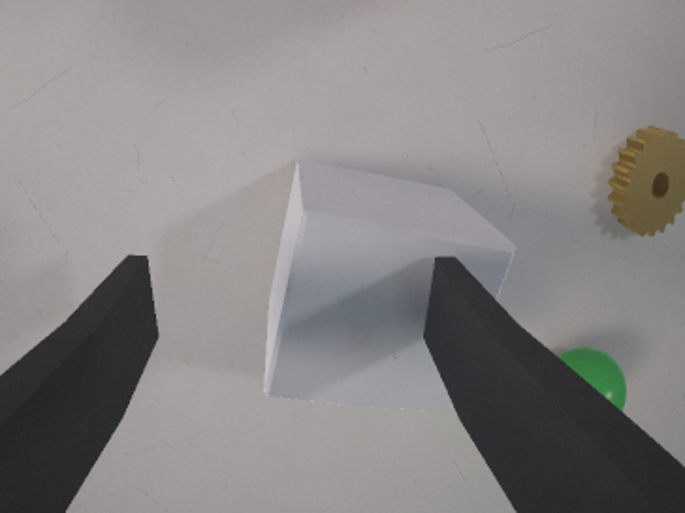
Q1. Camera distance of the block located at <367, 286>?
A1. 102 mm

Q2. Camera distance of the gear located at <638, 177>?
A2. 148 mm

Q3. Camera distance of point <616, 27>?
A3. 133 mm

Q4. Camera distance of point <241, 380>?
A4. 175 mm

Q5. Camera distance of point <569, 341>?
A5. 189 mm

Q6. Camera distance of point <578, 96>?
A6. 142 mm

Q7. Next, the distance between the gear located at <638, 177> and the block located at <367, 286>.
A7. 125 mm

